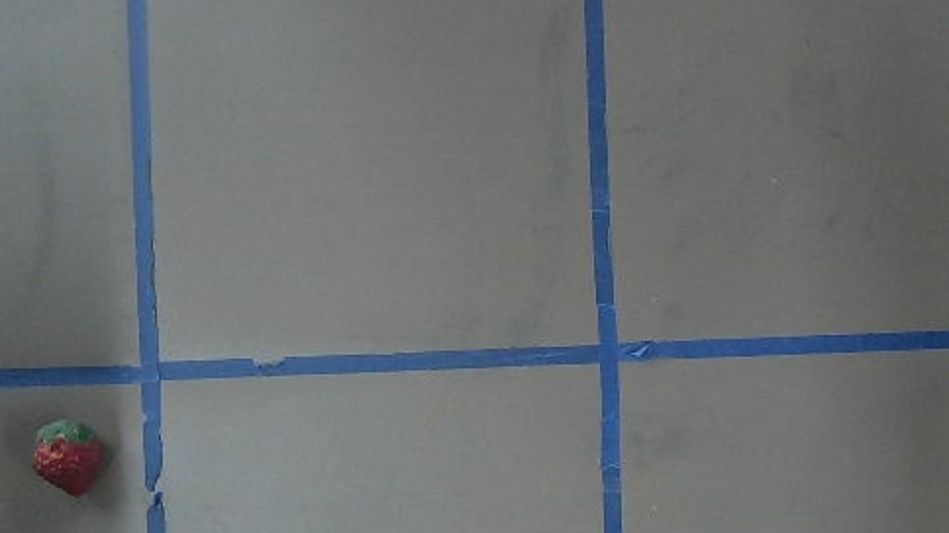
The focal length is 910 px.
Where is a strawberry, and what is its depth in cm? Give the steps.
Location: (69, 445)
Endpoints: (52, 483), (82, 423)
Size in pixels = sqrt((82 - 52)^2 + (483 - 423)^2) = 67 px
Real size: about 3.3 cm
Depth = focal length * real size / size in pixels = 910 * 3.3 / 67 = 44.8 cm
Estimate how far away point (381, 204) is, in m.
0.482
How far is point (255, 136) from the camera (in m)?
0.478
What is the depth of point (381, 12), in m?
0.478
